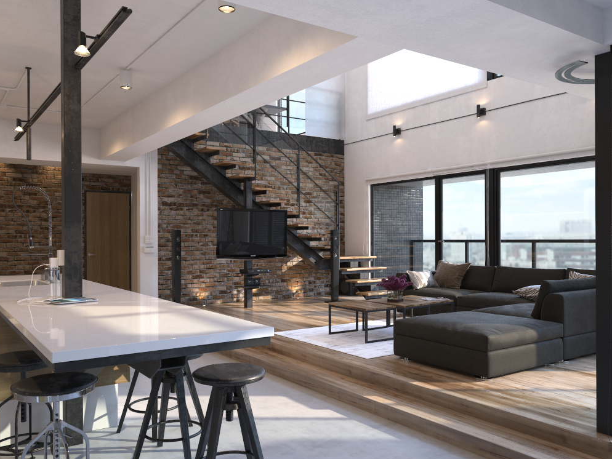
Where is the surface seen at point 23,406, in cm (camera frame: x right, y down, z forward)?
(-154, 97, 297)

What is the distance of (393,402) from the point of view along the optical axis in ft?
12.6

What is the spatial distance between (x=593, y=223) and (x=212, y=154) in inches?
208

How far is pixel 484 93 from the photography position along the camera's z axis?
25.8 feet

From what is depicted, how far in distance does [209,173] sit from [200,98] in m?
3.48

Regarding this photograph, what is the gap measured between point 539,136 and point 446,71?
6.53 ft

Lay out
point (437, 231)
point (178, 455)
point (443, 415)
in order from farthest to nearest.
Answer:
point (437, 231)
point (443, 415)
point (178, 455)

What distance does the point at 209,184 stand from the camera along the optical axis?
8.91 metres

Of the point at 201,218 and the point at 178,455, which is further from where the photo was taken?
the point at 201,218

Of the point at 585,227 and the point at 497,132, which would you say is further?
the point at 497,132

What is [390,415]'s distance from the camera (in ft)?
12.3

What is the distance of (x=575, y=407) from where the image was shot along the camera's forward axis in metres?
3.37

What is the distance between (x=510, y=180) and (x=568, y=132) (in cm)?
104

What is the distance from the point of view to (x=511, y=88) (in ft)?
24.6

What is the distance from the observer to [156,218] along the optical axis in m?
8.41

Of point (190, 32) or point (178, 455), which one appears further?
point (190, 32)

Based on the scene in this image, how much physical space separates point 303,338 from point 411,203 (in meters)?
4.16

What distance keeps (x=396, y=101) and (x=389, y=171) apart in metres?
1.20

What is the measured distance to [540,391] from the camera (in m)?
3.75

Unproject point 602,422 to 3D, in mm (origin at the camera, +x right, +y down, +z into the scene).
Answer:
(1600, 1042, 2924)

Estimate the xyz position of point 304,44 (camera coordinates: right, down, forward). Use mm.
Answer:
(-10, -1216, 3612)

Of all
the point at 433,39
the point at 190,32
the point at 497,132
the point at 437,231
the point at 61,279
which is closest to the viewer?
the point at 433,39

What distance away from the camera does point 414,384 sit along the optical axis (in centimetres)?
394
